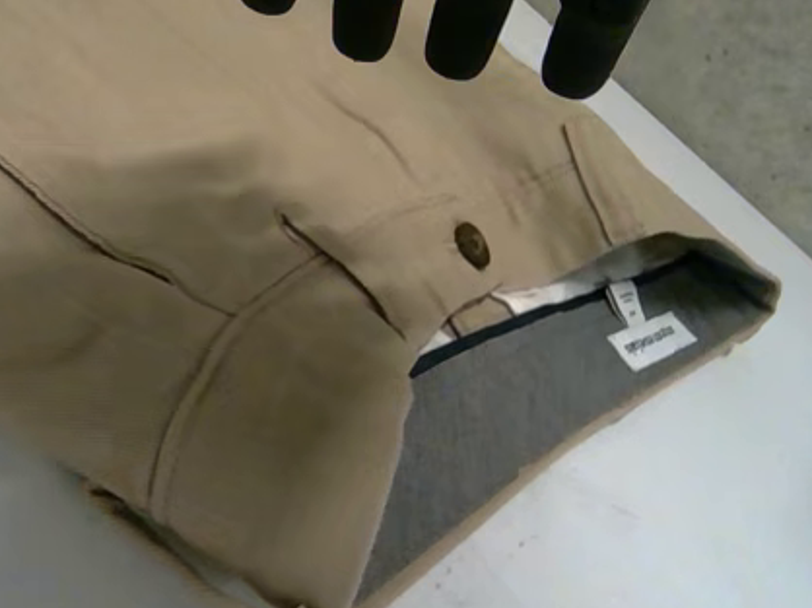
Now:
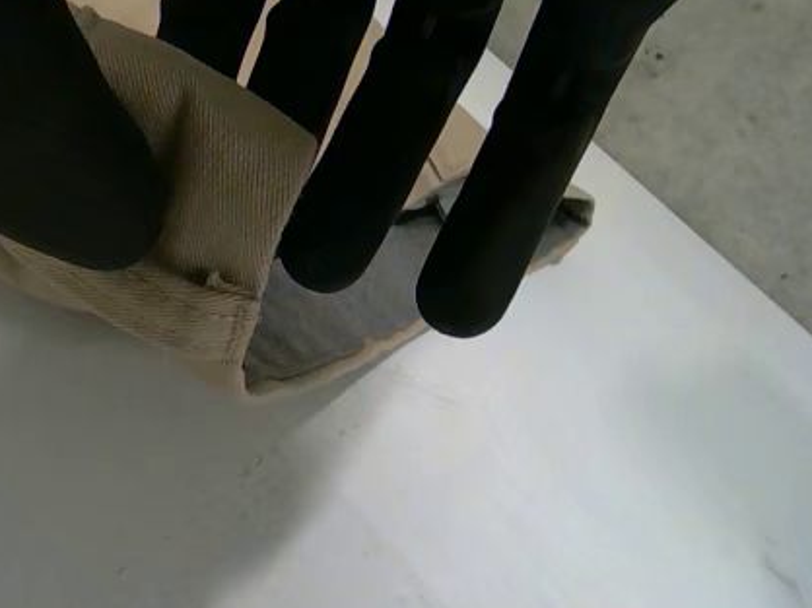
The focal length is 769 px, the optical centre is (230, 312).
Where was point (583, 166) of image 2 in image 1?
[750, 240]
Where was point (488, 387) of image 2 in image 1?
[662, 496]
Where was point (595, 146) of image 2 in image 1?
[760, 216]
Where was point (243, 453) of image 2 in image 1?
[430, 562]
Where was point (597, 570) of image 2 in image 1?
out of view
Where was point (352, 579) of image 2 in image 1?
out of view
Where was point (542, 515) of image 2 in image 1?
out of view
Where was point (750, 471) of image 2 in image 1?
out of view
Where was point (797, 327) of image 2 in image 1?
out of view
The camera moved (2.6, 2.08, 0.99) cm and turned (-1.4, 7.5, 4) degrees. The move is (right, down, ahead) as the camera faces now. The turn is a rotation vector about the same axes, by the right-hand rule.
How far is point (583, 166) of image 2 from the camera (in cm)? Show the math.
Match in image 1: (750, 240)
Lens distortion: small
Without the rotation = (750, 240) rotated by (1.4, -7.5, -4) degrees = (610, 197)
Disparity in y = 197 - 166 = 31 px
Pixels from centre = 197 - 312 = -115 px
Depth = (focal length * move down - pixels from centre * move ahead) / disparity = (769 * 2.08 - (-115) * 0.99) / 31 = (1599.52 - (-113.85)) / 31 = 1713.37 / 31 = 55.3 cm
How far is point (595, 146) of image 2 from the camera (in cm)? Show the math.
Match in image 1: (760, 216)
Lens distortion: small
Without the rotation = (760, 216) rotated by (1.4, -7.5, -4) degrees = (617, 174)
Disparity in y = 174 - 146 = 28 px
Pixels from centre = 174 - 312 = -138 px
Depth = (focal length * move down - pixels from centre * move ahead) / disparity = (769 * 2.08 - (-138) * 0.99) / 28 = (1599.52 - (-136.62)) / 28 = 1736.14 / 28 = 62.0 cm
